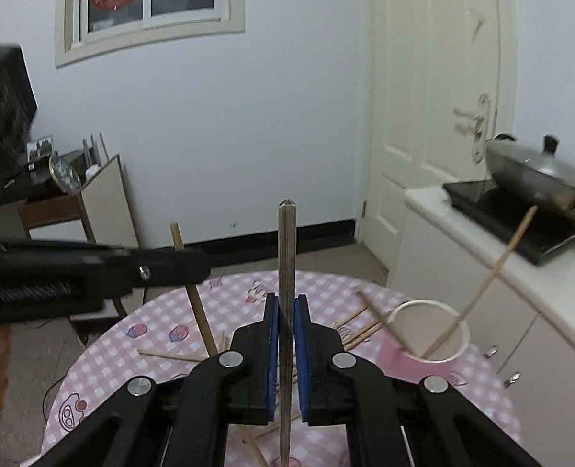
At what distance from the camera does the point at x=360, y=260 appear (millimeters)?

1735

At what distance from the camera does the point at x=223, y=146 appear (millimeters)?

1503

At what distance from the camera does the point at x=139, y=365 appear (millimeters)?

320

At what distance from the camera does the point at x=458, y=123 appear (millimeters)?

933

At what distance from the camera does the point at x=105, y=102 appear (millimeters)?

1207

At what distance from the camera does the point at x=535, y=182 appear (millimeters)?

384

